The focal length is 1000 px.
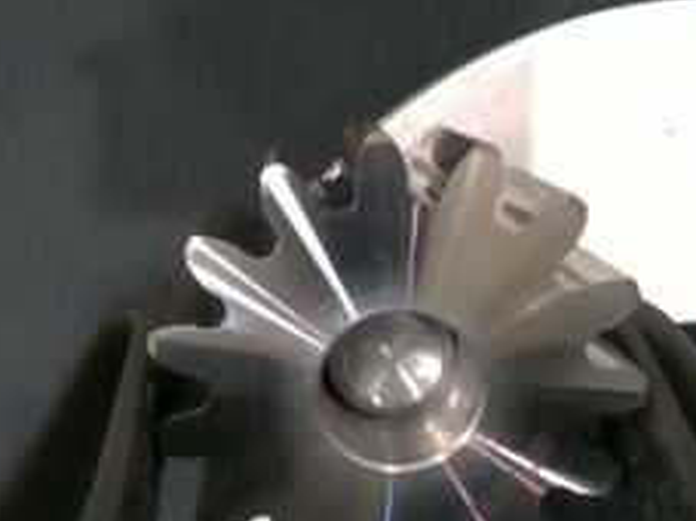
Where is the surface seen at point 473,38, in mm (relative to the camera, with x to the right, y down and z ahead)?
(17, -31, 142)

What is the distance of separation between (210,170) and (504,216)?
5.1 centimetres

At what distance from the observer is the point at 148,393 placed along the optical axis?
3.83 inches

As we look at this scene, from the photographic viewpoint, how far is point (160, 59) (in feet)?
0.46

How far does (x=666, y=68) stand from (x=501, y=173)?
1.90 inches

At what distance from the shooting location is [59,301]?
0.14 metres

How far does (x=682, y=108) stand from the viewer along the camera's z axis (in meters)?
0.14

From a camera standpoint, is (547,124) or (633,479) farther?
(547,124)

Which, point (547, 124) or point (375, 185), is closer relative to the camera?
point (375, 185)

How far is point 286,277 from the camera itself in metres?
0.10

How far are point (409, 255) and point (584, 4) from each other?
0.202 ft

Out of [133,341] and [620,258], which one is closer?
[133,341]

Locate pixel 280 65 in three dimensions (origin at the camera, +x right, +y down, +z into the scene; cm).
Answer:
(-1.0, -2.7, 14.0)

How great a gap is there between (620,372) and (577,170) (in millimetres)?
43

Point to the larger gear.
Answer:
(384, 393)

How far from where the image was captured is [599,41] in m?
0.14

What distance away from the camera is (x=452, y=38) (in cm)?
14.2

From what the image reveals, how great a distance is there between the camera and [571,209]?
4.06 inches
